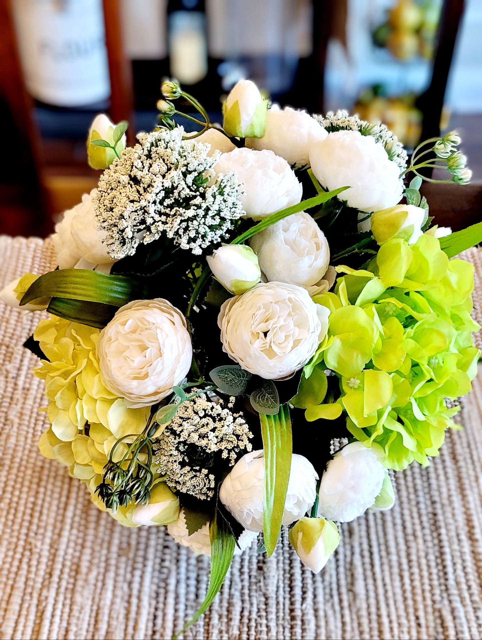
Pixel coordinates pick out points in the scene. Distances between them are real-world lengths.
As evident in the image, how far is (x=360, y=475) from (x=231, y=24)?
1578 mm

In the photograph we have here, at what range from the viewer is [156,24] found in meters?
1.63

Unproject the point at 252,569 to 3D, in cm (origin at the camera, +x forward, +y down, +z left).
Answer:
(59, 26, -1)

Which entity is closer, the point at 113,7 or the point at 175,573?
the point at 175,573

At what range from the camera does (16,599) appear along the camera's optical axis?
570 mm

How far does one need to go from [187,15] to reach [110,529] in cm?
149

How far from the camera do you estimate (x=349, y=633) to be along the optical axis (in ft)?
1.85

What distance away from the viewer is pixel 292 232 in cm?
42

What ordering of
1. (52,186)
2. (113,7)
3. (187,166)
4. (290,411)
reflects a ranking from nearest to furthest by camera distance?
(187,166) → (290,411) → (113,7) → (52,186)

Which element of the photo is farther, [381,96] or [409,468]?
[381,96]

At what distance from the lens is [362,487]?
438 mm

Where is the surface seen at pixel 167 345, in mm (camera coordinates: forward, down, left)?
(392, 18, 51)

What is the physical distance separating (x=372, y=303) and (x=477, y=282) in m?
0.31

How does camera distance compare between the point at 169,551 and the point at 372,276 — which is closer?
the point at 372,276

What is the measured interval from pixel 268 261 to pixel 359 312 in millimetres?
80

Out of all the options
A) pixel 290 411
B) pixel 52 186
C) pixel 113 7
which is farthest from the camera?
pixel 52 186

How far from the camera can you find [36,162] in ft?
5.39

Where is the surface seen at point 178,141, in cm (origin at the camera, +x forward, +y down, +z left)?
(41, -13, 5)

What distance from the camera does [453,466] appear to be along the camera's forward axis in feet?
2.13

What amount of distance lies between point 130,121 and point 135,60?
23cm

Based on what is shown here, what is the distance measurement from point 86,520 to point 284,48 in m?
1.58

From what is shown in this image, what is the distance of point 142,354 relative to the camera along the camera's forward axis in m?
0.40

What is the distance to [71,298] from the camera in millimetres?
430
